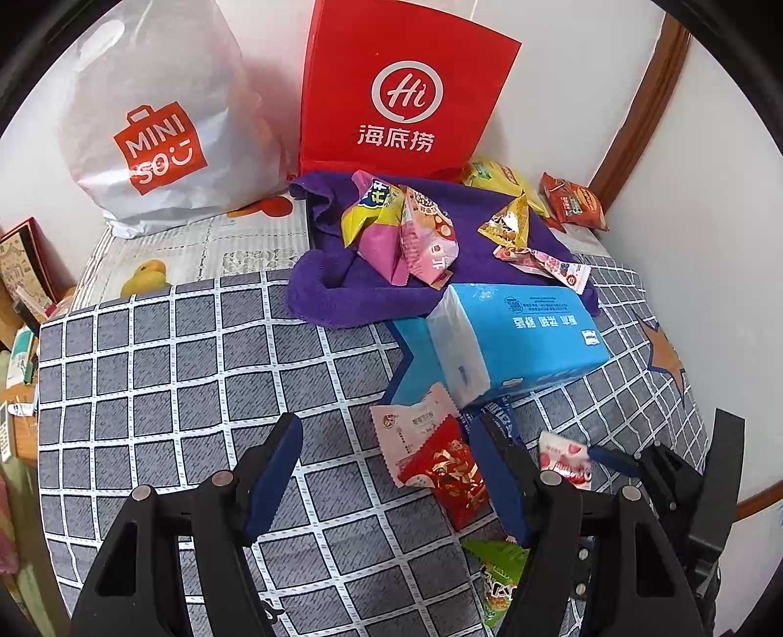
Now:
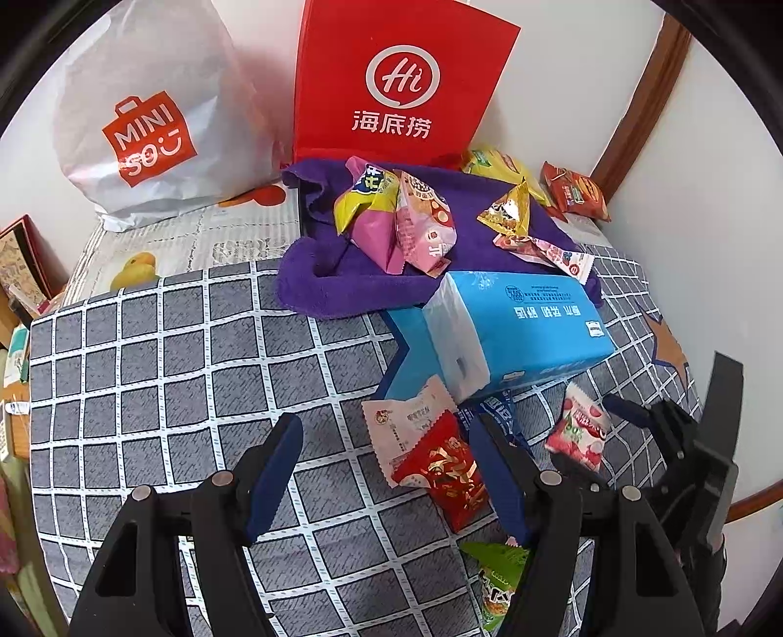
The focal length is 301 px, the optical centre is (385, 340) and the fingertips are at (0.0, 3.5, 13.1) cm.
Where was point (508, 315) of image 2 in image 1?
[507, 325]
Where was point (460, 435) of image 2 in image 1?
[462, 438]
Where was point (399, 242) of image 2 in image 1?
[403, 255]
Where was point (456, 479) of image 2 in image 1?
[459, 479]
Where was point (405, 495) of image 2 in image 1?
[410, 495]
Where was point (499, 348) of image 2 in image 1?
[499, 357]
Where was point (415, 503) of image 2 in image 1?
[420, 503]
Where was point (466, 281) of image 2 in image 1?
[468, 293]
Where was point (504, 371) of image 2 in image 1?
[503, 378]
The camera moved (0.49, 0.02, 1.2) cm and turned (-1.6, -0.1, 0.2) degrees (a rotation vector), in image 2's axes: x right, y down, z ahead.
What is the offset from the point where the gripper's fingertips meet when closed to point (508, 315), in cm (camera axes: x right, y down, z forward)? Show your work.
Match in image 1: (507, 325)
Lens distortion: small
With the camera's turn undone = (507, 325) rotated by (1.6, 0.1, -0.2) degrees = (508, 316)
Disparity in y = 316 - 315 = 1 px, too small to triangulate
Depth by eye ~ 19.5 cm
Right of the camera ~ 8.5 cm
Down from the camera ~ -1.7 cm
From the fingertips = (right, down, depth) - fingertips = (8.5, -1.7, 19.5) - (0.0, 3.5, 13.1) = (8.5, -5.2, 6.4) cm
Is that point where the fingertips would close? no
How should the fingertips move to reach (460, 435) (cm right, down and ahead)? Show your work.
Match in image 1: (462, 438)
Lens distortion: small
With the camera's turn undone = (462, 438) rotated by (1.6, 0.1, -0.2) degrees = (462, 429)
Disparity in y = 429 - 435 = -6 px, too small to triangulate
Depth by eye ~ 17.7 cm
Right of the camera ~ 4.7 cm
Down from the camera ~ 5.9 cm
From the fingertips = (right, down, depth) - fingertips = (4.7, 5.9, 17.7) - (0.0, 3.5, 13.1) = (4.7, 2.4, 4.6) cm
Is that point where the fingertips would close? no
